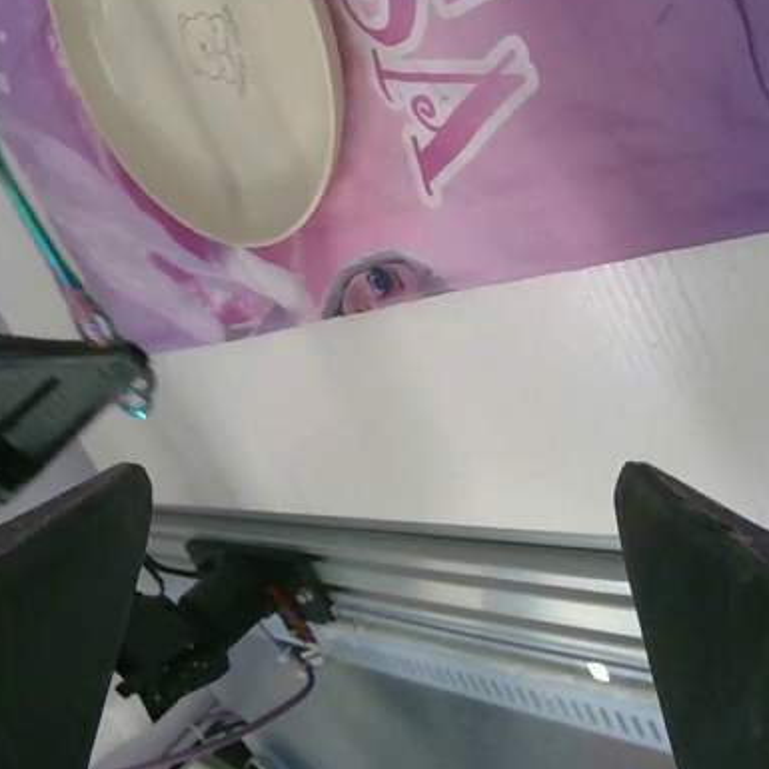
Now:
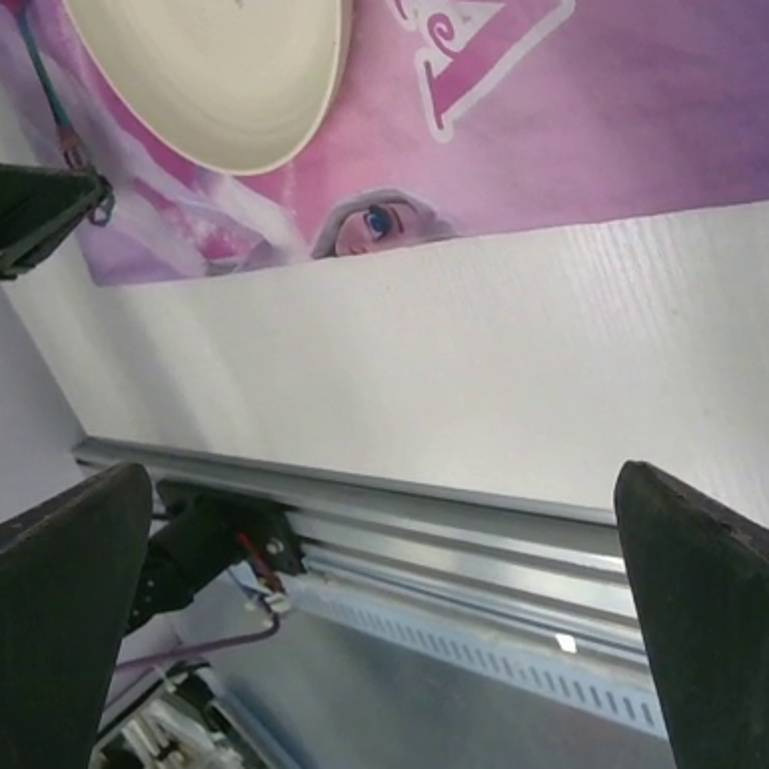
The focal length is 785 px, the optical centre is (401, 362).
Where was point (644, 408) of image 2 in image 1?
[637, 437]
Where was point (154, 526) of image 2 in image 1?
[184, 581]
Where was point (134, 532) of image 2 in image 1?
on the gripper
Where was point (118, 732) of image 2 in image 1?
out of view
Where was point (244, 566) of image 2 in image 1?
[275, 618]
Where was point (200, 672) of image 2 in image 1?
[238, 731]
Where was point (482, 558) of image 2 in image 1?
[508, 593]
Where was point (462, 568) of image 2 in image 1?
[489, 604]
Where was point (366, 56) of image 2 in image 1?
[359, 135]
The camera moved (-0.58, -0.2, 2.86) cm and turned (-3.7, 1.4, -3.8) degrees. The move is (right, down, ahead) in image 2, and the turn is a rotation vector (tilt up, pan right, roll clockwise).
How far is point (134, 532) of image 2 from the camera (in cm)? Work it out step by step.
Match in image 1: it moves with the camera, so can't triangulate
Depth by eye ≈ 13.9 cm
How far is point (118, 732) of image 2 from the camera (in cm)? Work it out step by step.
Match in image 1: out of view, so can't triangulate
Depth by eye ≈ 98.2 cm
